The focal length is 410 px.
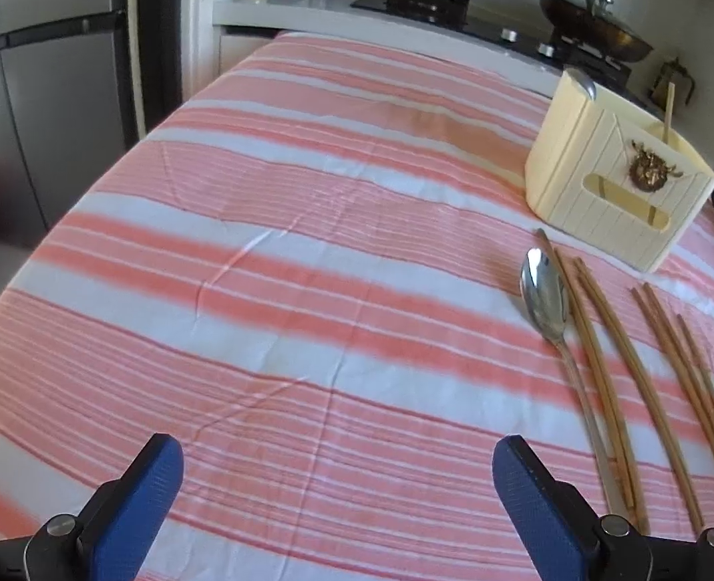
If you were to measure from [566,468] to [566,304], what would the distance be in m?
0.12

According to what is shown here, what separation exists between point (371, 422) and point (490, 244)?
180 millimetres

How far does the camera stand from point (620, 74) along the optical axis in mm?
778

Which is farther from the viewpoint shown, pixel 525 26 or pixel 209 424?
pixel 525 26

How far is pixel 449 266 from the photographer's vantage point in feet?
0.91

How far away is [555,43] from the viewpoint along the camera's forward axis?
0.86 meters

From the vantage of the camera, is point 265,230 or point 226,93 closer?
point 265,230

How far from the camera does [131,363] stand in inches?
7.30

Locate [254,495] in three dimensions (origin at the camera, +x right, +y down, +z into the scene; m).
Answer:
(-0.043, 0.086, 0.156)

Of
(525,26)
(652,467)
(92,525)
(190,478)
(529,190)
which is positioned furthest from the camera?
(525,26)

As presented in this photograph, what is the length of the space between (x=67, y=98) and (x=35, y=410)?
3.037ft

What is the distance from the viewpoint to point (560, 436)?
8.03 inches

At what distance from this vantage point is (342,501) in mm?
161

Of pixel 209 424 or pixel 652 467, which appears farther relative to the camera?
pixel 652 467

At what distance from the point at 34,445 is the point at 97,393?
0.04 metres

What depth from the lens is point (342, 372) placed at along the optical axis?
0.21m

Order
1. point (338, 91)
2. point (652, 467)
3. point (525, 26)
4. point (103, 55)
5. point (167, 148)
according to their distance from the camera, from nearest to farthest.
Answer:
point (652, 467), point (167, 148), point (338, 91), point (103, 55), point (525, 26)

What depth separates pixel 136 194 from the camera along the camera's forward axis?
0.901 ft

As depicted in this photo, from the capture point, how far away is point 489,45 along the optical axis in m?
0.67

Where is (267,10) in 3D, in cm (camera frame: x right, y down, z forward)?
(-15.8, -53.2, 63.5)

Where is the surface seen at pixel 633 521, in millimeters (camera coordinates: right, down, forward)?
(163, 127, 171)

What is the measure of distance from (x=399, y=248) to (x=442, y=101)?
12.86 inches

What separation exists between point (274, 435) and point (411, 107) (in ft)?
1.37
